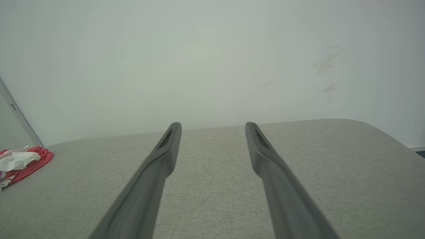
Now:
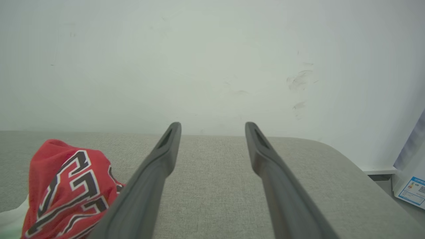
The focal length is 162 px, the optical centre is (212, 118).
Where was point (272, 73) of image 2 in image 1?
[297, 61]
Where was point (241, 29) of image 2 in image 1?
[263, 26]
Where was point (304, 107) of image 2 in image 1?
[335, 89]
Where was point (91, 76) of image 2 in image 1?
[140, 88]
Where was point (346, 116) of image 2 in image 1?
[381, 93]
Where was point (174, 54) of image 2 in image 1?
[206, 59]
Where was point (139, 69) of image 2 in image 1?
[178, 77]
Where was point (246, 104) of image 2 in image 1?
[275, 94]
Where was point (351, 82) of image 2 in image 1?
[382, 57]
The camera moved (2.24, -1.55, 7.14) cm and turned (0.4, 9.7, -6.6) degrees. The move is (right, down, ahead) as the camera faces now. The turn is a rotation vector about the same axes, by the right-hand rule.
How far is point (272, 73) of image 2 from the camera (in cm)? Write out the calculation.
Same point in image 1: (297, 61)
Lens distortion: small
With the camera's turn undone = (297, 61) rotated by (-0.4, -9.7, 6.6) degrees = (270, 74)
Parallax in x = 270 - 272 = -2 px, too small to triangulate
Estimated depth ≈ 53.1 cm
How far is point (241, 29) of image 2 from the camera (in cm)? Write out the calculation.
Same point in image 1: (263, 26)
Lens distortion: small
With the camera's turn undone = (263, 26) rotated by (-0.4, -9.7, 6.6) degrees = (244, 36)
Parallax in y = 36 - 29 = 7 px, too small to triangulate
Estimated depth ≈ 48.2 cm
